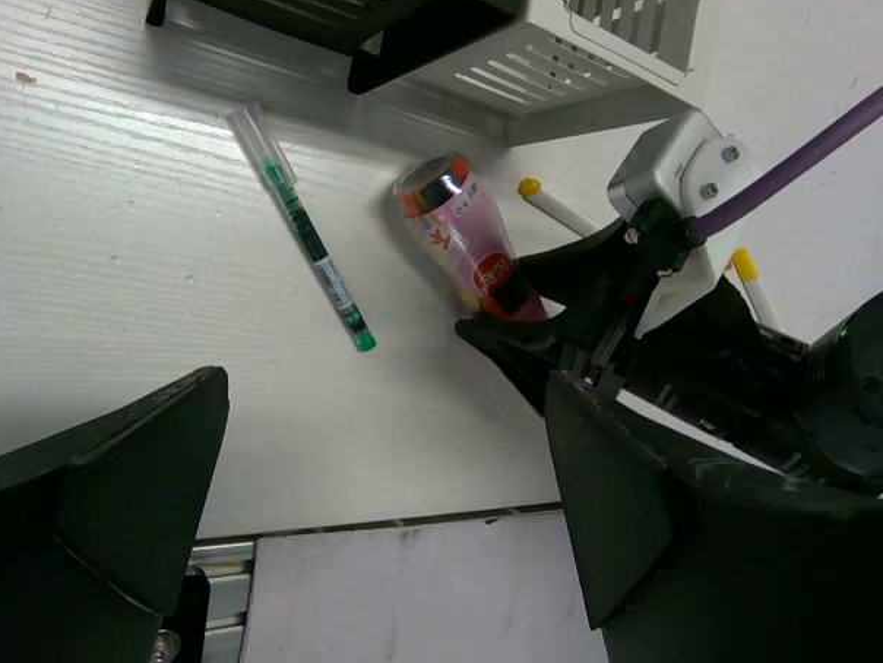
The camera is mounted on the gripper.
the thin green pen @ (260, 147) side relative to gripper (left/right) - Left
camera range to the thin green pen - 28 centimeters
